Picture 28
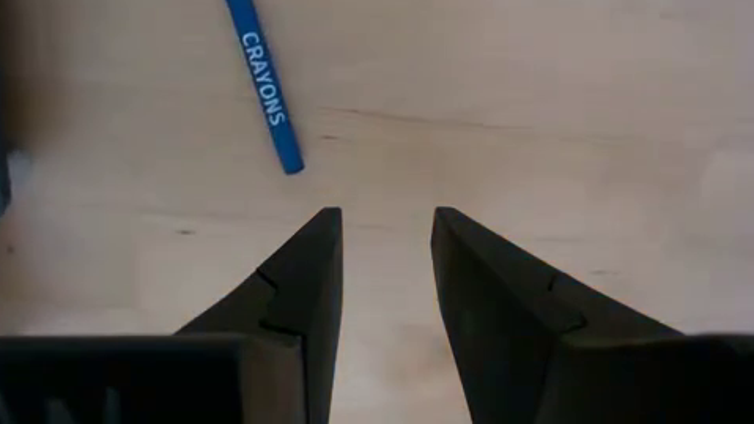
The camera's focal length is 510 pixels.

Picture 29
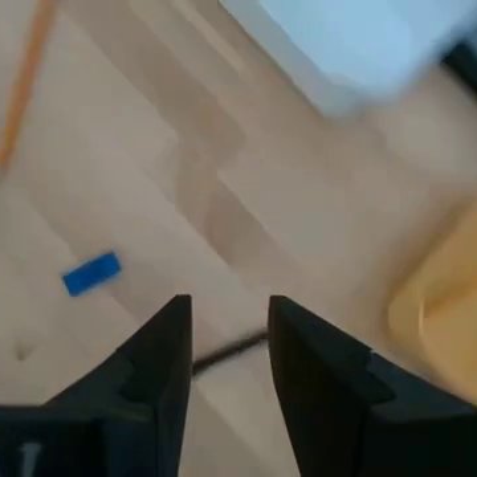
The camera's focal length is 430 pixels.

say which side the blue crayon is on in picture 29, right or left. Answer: Left.
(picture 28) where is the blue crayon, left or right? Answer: Left.
